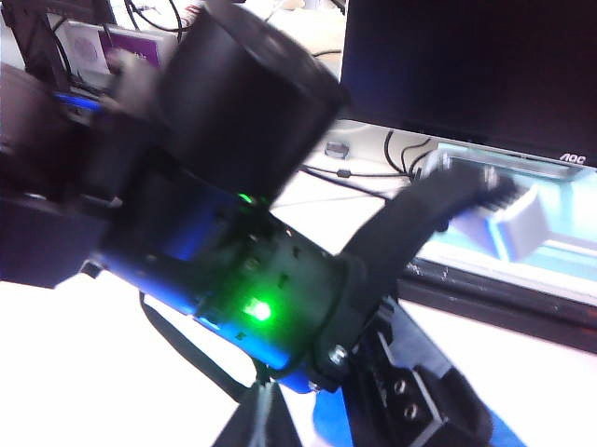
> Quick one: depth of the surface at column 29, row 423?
17.0 in.
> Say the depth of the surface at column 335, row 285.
6.8 in.
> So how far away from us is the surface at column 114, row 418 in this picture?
17.2 in.
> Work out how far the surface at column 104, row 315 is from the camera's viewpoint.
20.6 in.
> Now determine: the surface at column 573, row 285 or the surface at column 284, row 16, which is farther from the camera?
The surface at column 284, row 16.
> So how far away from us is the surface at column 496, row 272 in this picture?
20.2 in.
